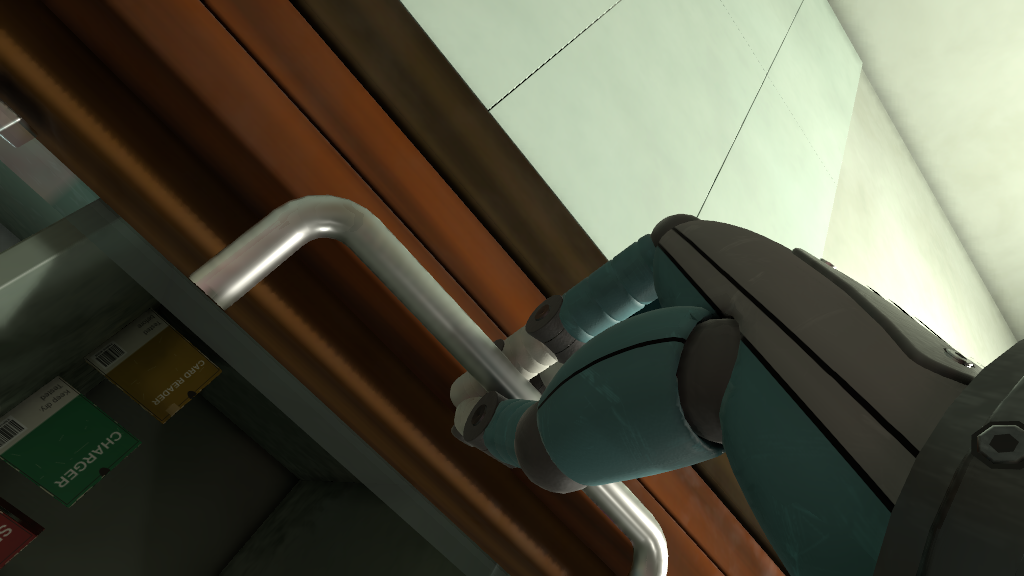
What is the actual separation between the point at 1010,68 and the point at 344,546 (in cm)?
153.2

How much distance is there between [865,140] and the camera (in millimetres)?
1062

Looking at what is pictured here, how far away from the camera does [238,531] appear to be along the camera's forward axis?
3.179 feet

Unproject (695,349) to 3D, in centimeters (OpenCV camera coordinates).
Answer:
(2.7, 0.9, 7.6)

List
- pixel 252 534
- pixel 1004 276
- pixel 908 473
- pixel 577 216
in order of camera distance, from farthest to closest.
pixel 1004 276, pixel 252 534, pixel 577 216, pixel 908 473

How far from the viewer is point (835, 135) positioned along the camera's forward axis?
933 millimetres

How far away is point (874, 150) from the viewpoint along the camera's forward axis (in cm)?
108.2

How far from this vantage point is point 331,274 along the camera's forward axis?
0.325m

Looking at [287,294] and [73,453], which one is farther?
[73,453]

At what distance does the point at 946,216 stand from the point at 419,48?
4.930ft

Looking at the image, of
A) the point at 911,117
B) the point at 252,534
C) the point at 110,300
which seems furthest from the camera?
the point at 911,117

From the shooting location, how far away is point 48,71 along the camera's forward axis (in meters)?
0.278

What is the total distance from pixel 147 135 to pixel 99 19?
0.059 m

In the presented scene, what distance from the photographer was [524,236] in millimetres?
376

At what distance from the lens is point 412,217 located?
33.0 centimetres

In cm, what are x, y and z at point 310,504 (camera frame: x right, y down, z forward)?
(-34.3, 36.8, 88.6)

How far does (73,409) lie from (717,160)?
2.667 feet

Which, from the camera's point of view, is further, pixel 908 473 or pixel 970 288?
pixel 970 288

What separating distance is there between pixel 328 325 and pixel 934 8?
1379mm

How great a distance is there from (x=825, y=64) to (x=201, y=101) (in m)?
1.123

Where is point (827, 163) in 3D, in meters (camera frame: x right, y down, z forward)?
(0.525, -0.207, 0.867)

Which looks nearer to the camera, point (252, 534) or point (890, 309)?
point (890, 309)

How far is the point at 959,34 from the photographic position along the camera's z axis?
42.71 inches
